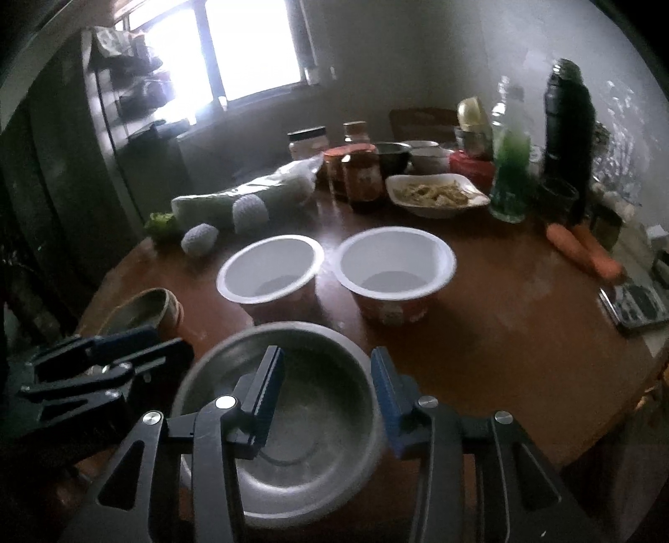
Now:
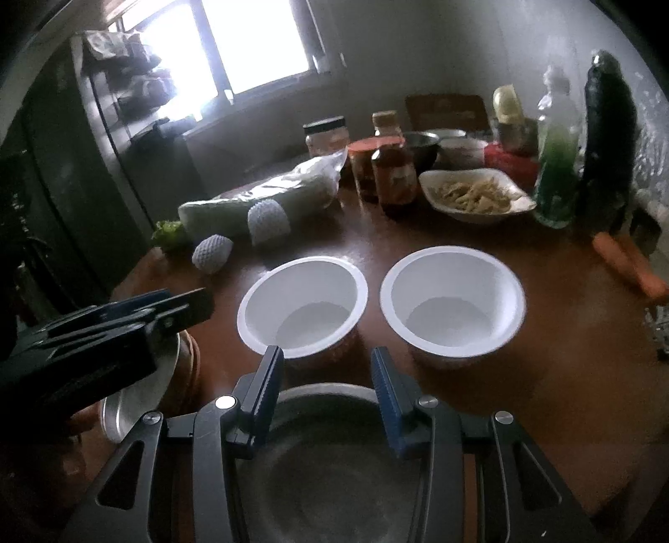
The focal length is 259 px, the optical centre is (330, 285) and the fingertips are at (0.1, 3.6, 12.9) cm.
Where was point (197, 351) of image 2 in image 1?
[182, 312]
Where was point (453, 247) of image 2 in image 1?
[399, 227]
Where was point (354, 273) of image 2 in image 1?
[314, 245]
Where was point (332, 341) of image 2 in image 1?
[291, 289]
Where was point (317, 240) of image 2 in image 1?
[292, 231]
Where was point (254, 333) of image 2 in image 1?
[231, 291]
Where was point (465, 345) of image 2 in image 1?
[400, 293]
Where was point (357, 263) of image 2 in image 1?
[322, 244]
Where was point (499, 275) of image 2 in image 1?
[435, 248]
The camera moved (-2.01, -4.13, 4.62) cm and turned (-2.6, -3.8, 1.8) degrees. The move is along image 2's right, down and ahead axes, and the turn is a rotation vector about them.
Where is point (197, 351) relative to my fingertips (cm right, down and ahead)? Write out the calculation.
Same point in image 1: (182, 312)
Lens distortion: too large to triangulate
Estimated depth ≈ 21.7 cm
Right of the camera ≈ -12.5 cm
Down from the camera ≈ 6.2 cm
Offset = (right, down, depth) - fingertips = (-12.5, 6.2, 21.7) - (0.1, 3.6, 12.9) = (-12.6, 2.6, 8.8) cm
Between the fingers? no
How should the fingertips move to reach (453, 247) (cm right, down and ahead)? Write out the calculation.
Same point in image 1: (399, 227)
Lens distortion: too large to triangulate
Estimated depth ≈ 20.4 cm
Right of the camera ≈ 10.7 cm
Down from the camera ≈ -3.3 cm
Offset = (right, down, depth) - fingertips = (10.7, -3.3, 20.4) - (0.1, 3.6, 12.9) = (10.6, -6.9, 7.5) cm
Between the fingers? no
